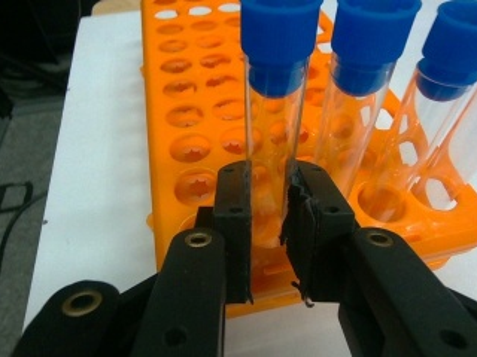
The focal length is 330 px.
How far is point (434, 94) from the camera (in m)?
0.09
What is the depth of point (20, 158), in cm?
107.0
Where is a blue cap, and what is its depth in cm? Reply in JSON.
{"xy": [279, 21], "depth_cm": 5.5}
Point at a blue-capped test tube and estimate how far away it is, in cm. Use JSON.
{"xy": [474, 24], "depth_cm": 7.3}
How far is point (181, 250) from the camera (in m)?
0.07
